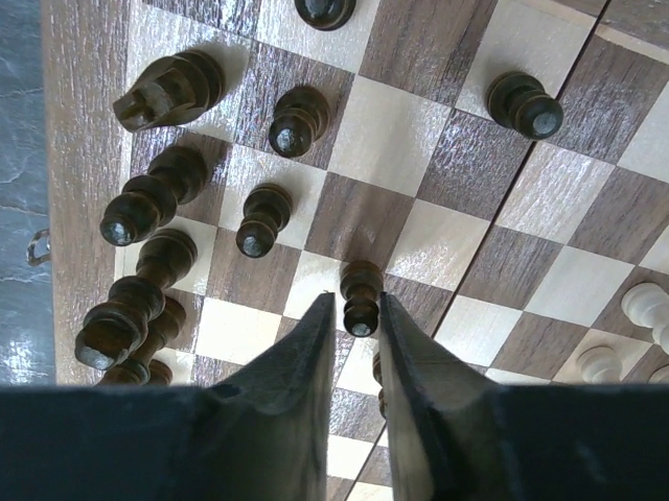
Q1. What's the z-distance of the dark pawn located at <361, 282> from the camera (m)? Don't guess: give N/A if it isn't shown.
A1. 0.151 metres

